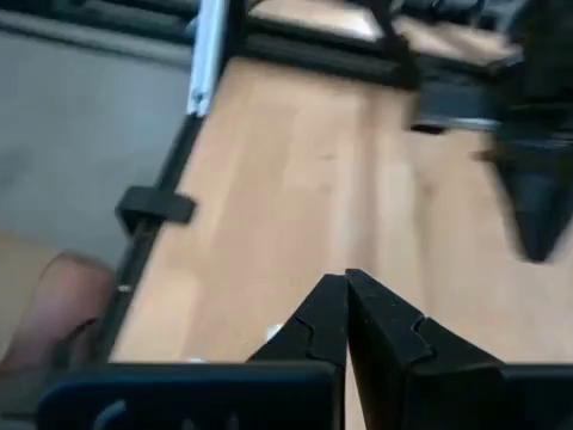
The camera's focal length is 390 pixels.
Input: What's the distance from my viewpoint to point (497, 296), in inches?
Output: Roughly 12.7 in.
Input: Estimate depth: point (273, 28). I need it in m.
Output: Depth: 0.475 m.
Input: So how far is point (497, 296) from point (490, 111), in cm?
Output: The distance is about 17.0 cm.
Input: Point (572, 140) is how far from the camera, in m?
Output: Point (572, 140) sits about 0.210 m away.
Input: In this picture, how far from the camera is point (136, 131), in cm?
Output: It's about 131.8 cm away.
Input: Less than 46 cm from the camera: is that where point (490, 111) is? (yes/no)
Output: yes
